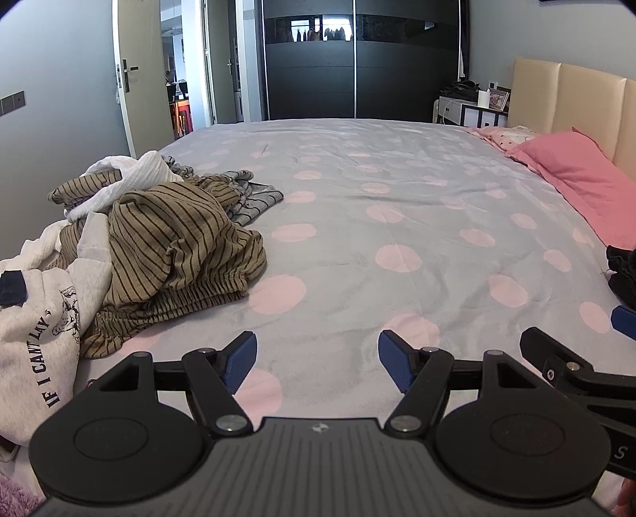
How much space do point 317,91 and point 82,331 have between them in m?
2.492

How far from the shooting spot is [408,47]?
1.911m

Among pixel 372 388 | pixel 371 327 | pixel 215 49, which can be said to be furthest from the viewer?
pixel 215 49

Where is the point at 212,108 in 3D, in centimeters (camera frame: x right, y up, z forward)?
(-139.1, 202.5, 325.6)

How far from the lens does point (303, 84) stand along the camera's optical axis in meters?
2.178

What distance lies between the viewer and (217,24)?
274.4cm

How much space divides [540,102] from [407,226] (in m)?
1.464

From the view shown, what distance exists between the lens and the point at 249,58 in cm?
198.4

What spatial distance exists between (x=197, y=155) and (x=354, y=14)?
1.974 m

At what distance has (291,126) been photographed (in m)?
1.325

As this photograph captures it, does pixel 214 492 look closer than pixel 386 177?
Yes

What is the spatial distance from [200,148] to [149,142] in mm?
1314

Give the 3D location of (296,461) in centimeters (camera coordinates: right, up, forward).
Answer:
(-0.5, -3.8, 4.9)

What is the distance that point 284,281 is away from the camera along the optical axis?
404 millimetres

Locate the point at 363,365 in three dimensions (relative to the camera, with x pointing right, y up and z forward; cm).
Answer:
(4.4, -10.4, 29.8)

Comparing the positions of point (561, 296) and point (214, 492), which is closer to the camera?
point (214, 492)

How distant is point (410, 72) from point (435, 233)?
7.429ft

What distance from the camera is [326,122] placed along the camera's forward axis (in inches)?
54.49

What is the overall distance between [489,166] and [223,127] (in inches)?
51.86

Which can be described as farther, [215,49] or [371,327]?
[215,49]

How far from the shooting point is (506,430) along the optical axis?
5.0 centimetres

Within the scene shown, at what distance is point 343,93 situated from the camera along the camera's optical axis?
7.231ft

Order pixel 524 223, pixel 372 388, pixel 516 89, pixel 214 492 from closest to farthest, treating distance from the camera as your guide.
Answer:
pixel 214 492 → pixel 372 388 → pixel 524 223 → pixel 516 89
